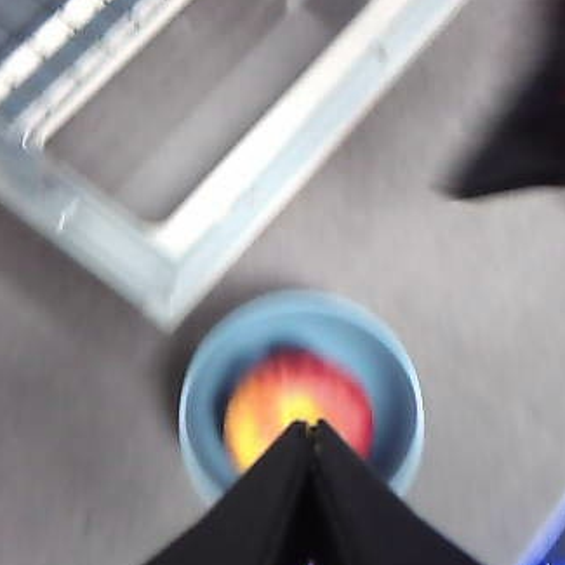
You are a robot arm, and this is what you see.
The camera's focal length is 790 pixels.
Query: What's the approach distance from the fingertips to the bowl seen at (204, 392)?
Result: Approx. 246 millimeters.
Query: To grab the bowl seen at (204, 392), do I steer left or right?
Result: Looks like left.
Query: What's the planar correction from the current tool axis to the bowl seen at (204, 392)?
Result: Move 54 millimeters to the left and 121 millimeters down.
